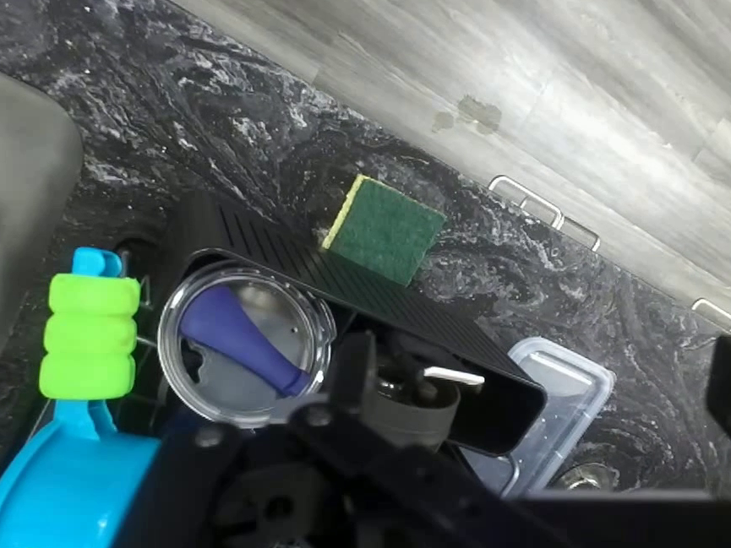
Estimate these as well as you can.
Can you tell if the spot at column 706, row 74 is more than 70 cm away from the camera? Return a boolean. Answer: True
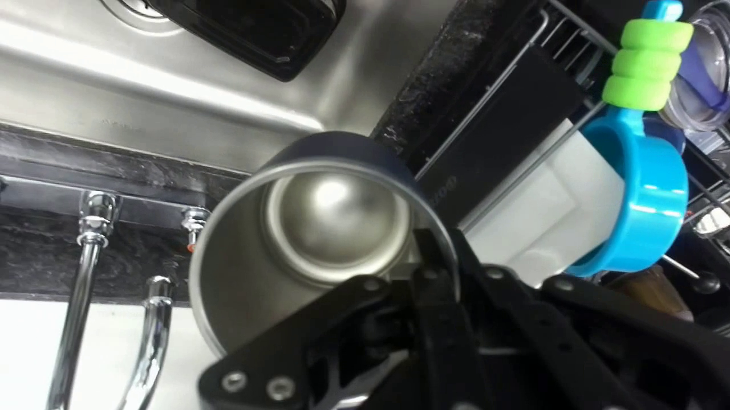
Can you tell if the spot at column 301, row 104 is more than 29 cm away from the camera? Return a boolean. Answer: True
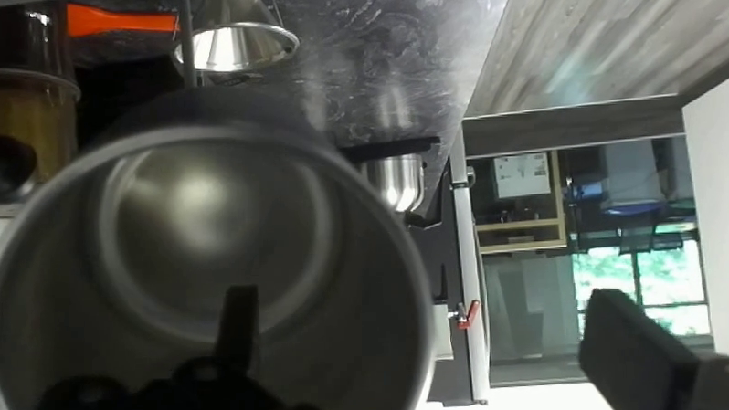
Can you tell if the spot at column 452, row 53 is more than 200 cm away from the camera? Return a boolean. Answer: False
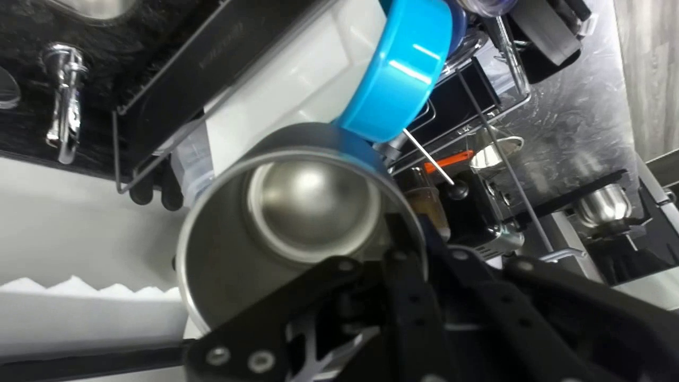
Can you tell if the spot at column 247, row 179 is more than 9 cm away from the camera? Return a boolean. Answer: True
